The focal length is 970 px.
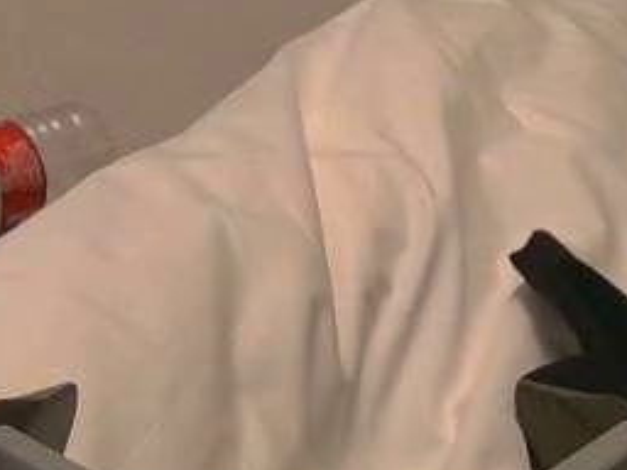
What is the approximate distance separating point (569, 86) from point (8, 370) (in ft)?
1.434

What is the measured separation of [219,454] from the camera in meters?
0.284

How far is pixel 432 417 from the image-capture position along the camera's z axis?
14.32 inches

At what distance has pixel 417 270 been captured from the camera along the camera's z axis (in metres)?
0.406

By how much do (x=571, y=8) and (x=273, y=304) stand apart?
52.2 centimetres

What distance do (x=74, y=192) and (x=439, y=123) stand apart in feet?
0.679

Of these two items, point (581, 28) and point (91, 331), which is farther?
point (581, 28)

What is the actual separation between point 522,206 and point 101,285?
244 millimetres

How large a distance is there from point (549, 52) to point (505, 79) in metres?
0.082

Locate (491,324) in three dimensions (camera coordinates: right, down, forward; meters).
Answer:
(0.072, 0.036, 0.407)

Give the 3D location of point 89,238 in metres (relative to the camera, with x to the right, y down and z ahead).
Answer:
(-0.077, 0.001, 0.329)

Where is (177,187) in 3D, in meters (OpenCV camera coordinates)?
(-0.054, -0.019, 0.379)

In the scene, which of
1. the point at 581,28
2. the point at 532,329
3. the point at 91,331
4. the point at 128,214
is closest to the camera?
the point at 91,331

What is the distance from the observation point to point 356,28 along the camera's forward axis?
0.646 metres

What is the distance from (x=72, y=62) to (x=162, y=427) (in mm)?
592

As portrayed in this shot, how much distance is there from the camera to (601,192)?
508mm

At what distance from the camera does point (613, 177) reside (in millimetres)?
527

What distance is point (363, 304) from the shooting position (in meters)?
0.380

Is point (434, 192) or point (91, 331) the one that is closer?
point (91, 331)

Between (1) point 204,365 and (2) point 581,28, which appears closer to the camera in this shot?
(1) point 204,365

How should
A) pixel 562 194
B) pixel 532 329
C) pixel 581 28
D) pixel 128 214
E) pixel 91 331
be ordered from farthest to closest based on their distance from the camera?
pixel 581 28
pixel 562 194
pixel 532 329
pixel 128 214
pixel 91 331

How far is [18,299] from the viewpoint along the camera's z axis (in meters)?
0.291

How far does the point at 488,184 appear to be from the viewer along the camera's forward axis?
0.487 metres
